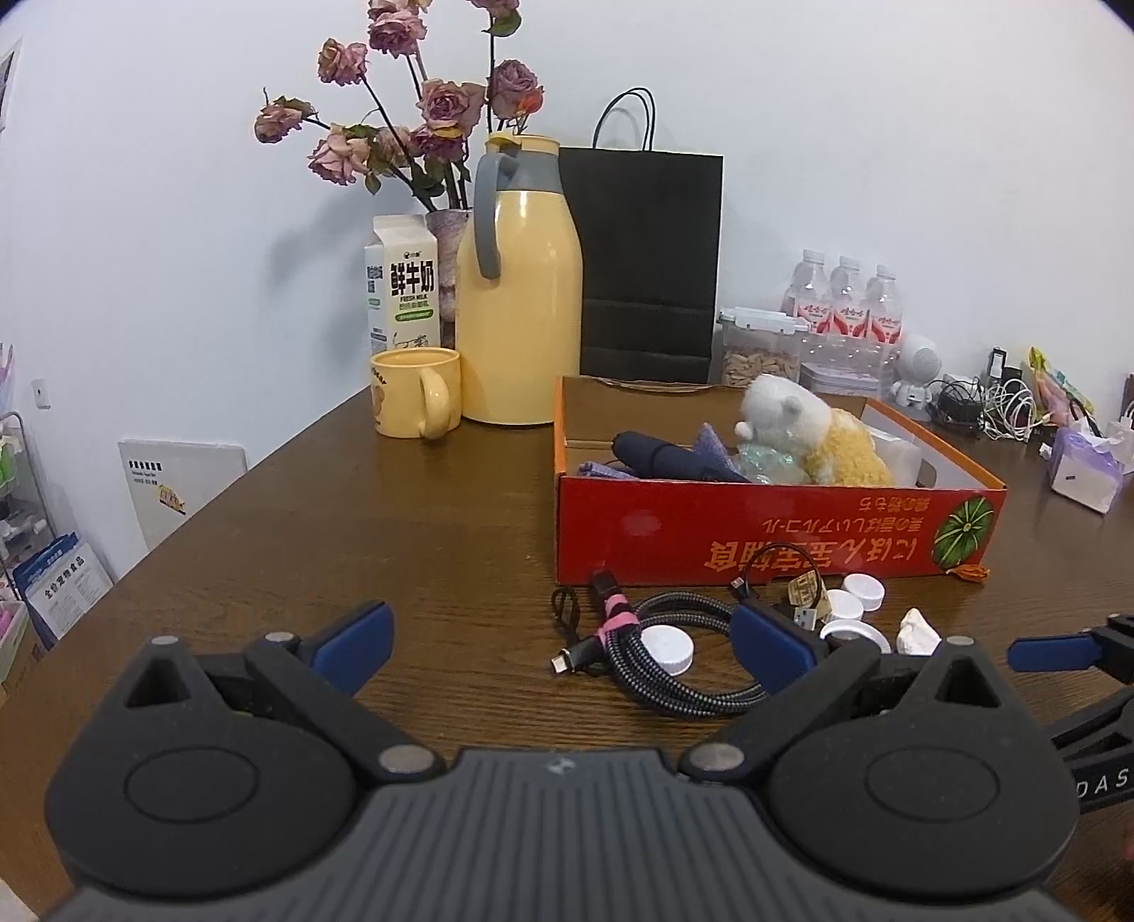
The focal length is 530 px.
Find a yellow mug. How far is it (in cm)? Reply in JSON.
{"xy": [415, 385], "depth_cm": 49.7}
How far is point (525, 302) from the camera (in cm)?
51.7
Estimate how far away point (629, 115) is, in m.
0.631
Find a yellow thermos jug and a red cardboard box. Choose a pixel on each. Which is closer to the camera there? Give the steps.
Yellow thermos jug: pixel (517, 257), depth ≈ 49.7 cm
Red cardboard box: pixel (659, 532), depth ≈ 29.0 cm
Comparison: 29.0 < 49.7
Closer: red cardboard box
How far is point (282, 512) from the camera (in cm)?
37.6
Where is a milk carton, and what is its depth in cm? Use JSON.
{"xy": [403, 315], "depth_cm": 60.4}
